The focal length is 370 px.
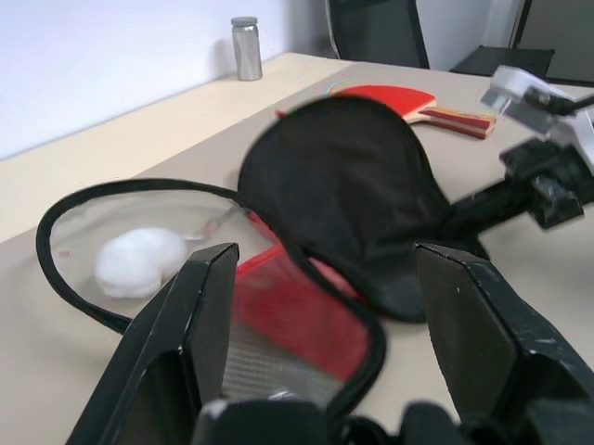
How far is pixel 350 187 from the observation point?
1.143 ft

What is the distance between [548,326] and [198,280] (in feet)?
0.21

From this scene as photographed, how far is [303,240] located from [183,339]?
240mm

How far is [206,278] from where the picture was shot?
0.242 feet

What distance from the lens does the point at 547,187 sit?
23.2 cm

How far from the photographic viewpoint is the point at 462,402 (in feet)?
0.25

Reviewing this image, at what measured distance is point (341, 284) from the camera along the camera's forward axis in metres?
0.27

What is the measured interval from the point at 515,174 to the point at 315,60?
0.73 m

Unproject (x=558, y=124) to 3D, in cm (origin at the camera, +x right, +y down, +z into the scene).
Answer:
(17.5, -6.7, 24.1)

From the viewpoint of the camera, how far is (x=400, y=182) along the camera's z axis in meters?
0.35

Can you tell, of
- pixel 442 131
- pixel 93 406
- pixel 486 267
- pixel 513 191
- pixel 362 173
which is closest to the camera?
pixel 93 406

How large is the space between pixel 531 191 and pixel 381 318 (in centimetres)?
13.3

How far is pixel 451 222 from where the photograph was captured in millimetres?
294

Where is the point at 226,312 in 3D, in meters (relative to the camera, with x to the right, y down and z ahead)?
(-0.017, 0.021, 0.087)

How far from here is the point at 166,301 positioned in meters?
0.07

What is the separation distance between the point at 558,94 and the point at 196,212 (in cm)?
30.9

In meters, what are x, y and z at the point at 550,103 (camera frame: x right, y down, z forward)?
(0.165, -0.079, 0.234)

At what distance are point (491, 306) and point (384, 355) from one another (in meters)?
0.17

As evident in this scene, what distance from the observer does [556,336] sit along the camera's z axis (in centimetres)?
6.2

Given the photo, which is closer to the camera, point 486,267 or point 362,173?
point 486,267

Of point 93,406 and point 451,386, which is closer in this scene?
point 93,406

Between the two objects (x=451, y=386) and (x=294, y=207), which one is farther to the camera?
(x=294, y=207)

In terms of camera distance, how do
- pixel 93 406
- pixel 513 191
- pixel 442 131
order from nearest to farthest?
pixel 93 406, pixel 513 191, pixel 442 131
